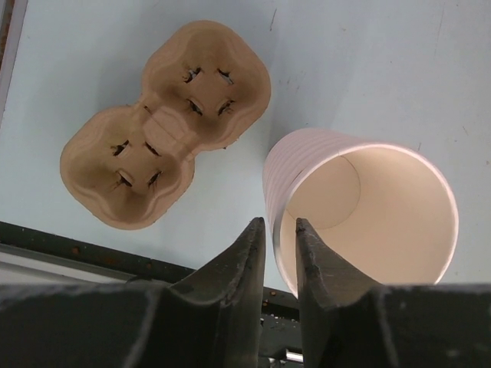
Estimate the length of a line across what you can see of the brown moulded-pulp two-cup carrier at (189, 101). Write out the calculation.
Actual size ≈ 21.5 cm
Endpoints: (86, 207), (246, 44)
Size in the image = √((246 − 86)² + (207 − 44)²) = 228 px
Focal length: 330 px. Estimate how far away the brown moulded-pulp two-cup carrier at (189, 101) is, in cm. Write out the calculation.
Distance = focal length × actual size ÷ size in the image = 330 × 21.5 ÷ 228 = 31.1 cm
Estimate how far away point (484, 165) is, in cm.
44.7
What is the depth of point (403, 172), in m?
0.183
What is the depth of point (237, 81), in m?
0.335
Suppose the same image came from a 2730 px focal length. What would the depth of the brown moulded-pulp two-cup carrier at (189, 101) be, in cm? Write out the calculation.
Distance = focal length × actual size ÷ size in the image = 2730 × 21.5 ÷ 228 = 257.4 cm
